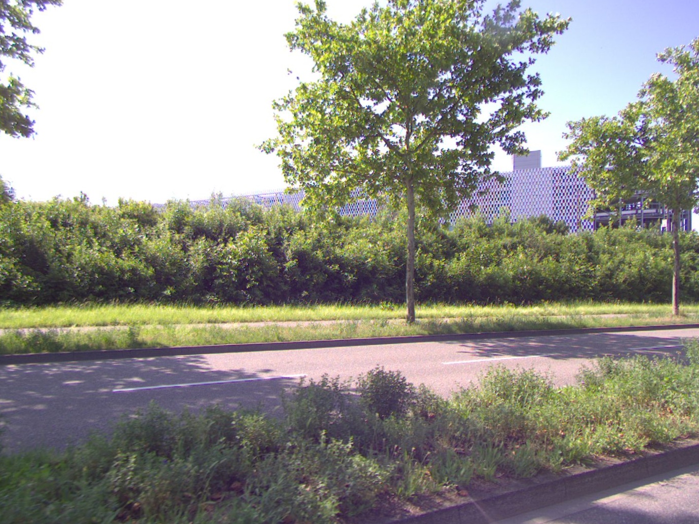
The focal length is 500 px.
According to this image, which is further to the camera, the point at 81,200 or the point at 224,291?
the point at 81,200

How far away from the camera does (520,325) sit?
15527 mm

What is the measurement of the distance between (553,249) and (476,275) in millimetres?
13798

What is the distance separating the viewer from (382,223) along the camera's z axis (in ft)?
118

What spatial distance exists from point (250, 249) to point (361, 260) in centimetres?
700

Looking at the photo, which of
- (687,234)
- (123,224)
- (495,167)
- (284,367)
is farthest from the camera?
(687,234)

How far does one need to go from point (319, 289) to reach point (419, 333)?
562 inches

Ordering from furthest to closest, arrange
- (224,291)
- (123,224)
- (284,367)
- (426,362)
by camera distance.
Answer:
(123,224)
(224,291)
(426,362)
(284,367)

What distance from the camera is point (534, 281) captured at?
34673mm

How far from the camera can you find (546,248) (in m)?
41.0

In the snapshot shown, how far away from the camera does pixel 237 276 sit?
24419 mm

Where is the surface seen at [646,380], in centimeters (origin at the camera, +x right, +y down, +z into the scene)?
(328, 128, 581)

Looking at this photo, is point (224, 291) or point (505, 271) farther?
point (505, 271)

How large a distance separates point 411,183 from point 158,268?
44.2 ft

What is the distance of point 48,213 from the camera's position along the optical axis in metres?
23.3

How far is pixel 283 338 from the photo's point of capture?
11207 millimetres

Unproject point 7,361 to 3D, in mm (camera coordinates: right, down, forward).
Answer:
(-5887, 1634, 8073)

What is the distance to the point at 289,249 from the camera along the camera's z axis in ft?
87.8

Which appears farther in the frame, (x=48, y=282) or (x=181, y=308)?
(x=48, y=282)

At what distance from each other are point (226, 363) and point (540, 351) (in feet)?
22.2

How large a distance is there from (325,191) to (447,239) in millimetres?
21620

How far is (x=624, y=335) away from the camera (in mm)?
15015

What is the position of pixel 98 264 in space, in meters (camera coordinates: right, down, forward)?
(-10.83, 0.10, 20.70)
